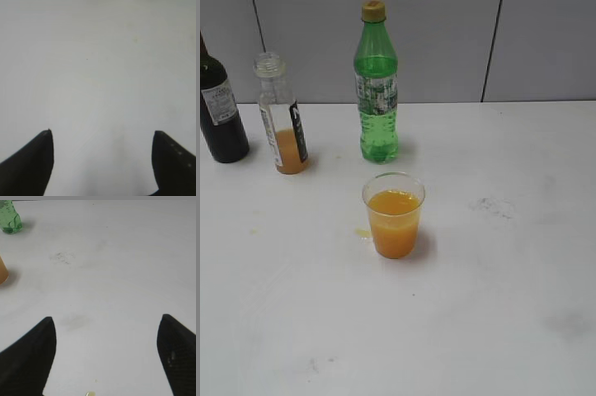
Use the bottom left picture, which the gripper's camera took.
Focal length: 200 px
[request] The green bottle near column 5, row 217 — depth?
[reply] 0.530 metres
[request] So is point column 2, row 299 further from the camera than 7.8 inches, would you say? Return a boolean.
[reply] true
